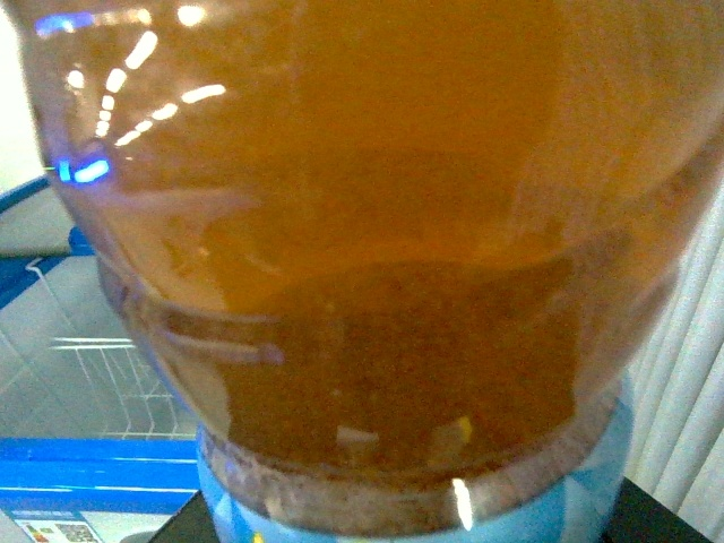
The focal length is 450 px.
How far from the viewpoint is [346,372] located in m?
0.13

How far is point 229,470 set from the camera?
82 mm

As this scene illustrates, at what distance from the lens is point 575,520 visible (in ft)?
0.22

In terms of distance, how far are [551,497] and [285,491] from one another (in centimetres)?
4.3

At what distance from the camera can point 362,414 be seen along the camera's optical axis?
11.0 centimetres

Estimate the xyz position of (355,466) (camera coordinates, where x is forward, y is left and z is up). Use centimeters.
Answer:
(8.3, 0.1, -3.5)

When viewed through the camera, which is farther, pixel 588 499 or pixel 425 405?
pixel 425 405

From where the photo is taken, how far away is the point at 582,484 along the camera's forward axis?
73mm

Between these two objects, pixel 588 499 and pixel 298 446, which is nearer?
pixel 588 499

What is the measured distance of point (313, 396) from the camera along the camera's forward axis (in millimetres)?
124

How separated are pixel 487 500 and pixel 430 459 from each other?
0.064ft

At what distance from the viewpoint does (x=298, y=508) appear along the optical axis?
0.07m

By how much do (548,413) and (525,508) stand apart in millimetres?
36

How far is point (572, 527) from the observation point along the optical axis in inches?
2.65

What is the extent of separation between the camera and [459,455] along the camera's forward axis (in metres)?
0.09

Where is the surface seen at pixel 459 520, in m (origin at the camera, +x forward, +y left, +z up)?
(0.067, -0.015, -0.037)

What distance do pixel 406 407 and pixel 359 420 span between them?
0.01 meters

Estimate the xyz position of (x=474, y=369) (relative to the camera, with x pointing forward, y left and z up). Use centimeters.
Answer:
(12.0, -3.0, -2.5)

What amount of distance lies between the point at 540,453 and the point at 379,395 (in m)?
0.04

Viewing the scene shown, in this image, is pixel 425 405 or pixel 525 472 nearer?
pixel 525 472
